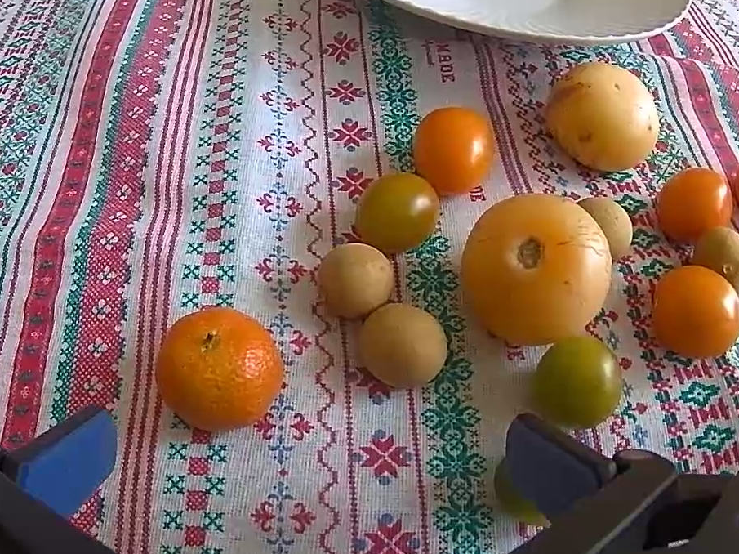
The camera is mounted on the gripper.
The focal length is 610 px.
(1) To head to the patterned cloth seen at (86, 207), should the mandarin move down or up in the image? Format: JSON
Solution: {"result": "up"}
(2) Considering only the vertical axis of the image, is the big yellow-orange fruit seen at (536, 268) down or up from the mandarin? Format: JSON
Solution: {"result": "up"}
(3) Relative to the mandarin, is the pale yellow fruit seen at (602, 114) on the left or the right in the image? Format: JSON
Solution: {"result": "right"}
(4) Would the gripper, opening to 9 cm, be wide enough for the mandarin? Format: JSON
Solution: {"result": true}
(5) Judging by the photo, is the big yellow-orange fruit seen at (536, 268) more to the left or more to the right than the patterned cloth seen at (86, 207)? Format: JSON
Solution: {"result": "right"}
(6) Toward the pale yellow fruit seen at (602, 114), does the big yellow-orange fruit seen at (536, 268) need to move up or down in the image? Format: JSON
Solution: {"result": "up"}
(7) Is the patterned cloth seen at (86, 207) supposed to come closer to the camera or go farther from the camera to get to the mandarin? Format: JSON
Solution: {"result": "closer"}
